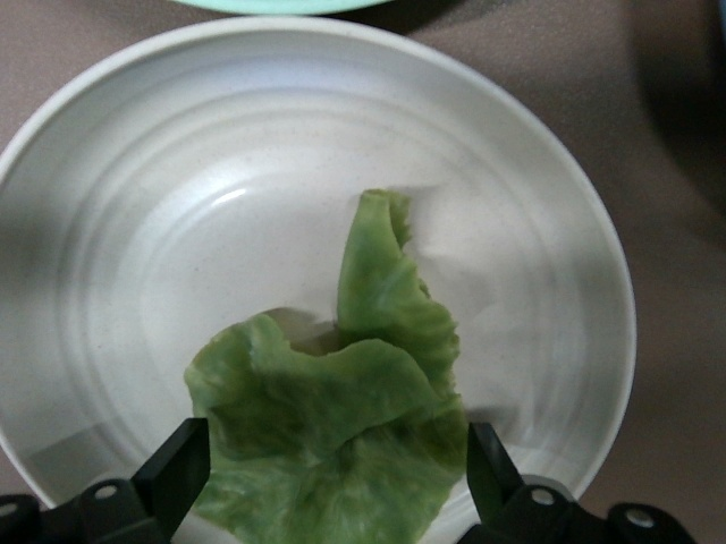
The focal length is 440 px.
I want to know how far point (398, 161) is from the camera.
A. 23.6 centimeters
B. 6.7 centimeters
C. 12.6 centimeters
C. 12.6 centimeters
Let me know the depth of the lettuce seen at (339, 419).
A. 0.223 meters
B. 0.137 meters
B. 0.137 meters
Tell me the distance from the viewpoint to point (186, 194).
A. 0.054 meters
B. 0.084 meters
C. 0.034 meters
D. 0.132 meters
D. 0.132 meters
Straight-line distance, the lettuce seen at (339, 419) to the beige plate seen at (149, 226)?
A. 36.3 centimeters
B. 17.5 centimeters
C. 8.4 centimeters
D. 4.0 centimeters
C. 8.4 centimeters
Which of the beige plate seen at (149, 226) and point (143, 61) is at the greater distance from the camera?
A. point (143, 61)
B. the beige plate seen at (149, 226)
B. the beige plate seen at (149, 226)
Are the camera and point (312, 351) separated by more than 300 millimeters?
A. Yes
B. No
B. No
